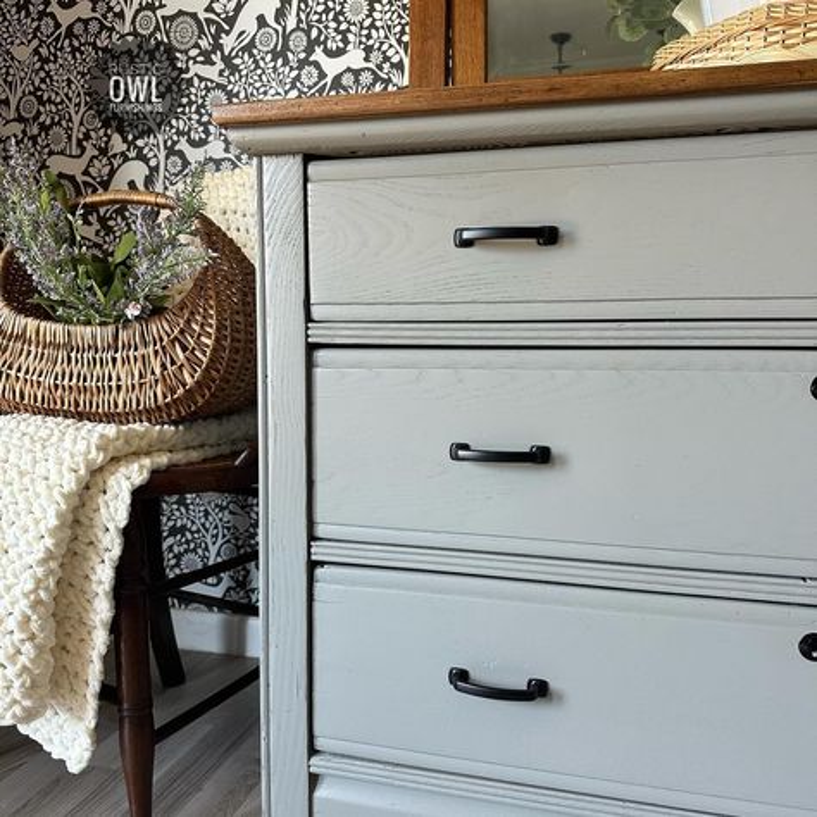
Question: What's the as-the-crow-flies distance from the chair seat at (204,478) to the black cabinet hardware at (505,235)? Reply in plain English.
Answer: Somewhere around 1.7 feet.

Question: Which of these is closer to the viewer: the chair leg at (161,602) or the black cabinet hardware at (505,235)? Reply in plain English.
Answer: The black cabinet hardware.

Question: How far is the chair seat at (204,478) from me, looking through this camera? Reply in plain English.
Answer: That's 5.2 feet.

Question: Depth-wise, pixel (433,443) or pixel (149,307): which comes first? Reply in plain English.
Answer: Pixel (433,443) is nearer.

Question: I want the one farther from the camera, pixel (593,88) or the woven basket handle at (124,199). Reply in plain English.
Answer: I think the woven basket handle at (124,199).

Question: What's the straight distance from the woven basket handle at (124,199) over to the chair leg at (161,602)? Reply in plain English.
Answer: 2.1 feet or so.

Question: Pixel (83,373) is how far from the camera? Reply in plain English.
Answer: 5.3 feet from the camera.

